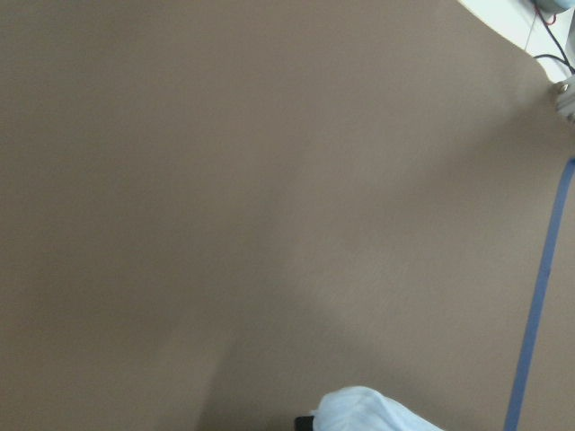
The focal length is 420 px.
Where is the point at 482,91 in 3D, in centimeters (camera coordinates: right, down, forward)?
(15.8, -10.3, 33.8)

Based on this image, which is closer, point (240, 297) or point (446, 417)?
point (240, 297)

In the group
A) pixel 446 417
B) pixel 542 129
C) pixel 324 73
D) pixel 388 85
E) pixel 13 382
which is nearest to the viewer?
pixel 13 382

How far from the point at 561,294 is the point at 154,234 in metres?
0.292

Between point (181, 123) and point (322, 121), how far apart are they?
89 mm

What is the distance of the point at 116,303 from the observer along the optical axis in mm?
189

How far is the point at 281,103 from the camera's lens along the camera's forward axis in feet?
0.844

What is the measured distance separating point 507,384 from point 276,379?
158mm

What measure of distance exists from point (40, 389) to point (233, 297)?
89 mm

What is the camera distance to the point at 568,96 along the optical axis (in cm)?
37.2

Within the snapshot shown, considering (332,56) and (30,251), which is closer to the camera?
(30,251)

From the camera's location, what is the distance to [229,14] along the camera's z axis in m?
0.261

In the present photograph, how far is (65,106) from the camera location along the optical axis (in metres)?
0.205

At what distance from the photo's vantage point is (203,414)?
191 millimetres

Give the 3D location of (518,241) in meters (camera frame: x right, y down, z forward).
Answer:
(0.170, 0.017, 0.307)

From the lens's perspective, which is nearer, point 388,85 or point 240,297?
point 240,297

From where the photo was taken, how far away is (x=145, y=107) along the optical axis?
0.727 feet

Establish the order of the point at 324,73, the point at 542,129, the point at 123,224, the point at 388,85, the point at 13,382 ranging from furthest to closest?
1. the point at 542,129
2. the point at 388,85
3. the point at 324,73
4. the point at 123,224
5. the point at 13,382

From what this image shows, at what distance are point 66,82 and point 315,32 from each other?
16.1 cm

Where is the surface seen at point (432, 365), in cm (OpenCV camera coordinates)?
(8.5, 8.7, 24.7)

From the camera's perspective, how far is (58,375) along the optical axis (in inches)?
6.80

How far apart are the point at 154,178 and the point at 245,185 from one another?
48 mm

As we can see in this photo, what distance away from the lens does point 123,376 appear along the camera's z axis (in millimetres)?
182
